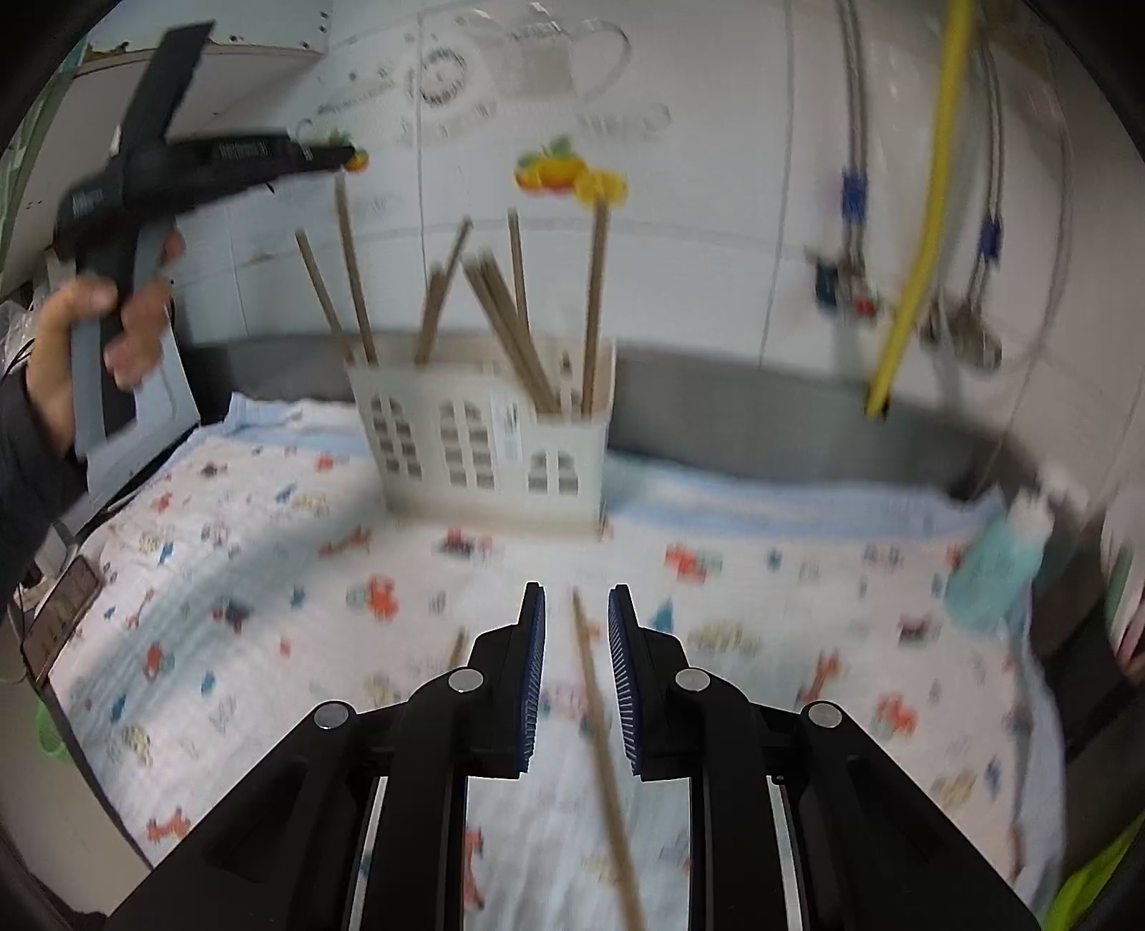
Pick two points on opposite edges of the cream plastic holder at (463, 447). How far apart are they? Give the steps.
Real span: about 14.9 cm
Edge pixels: (473, 522), (482, 334)
Span in the image = sqrt((482 - 473)^2 + (522 - 334)^2) = 188 px
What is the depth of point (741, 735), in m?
0.06
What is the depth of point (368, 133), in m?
0.30
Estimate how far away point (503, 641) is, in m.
0.09
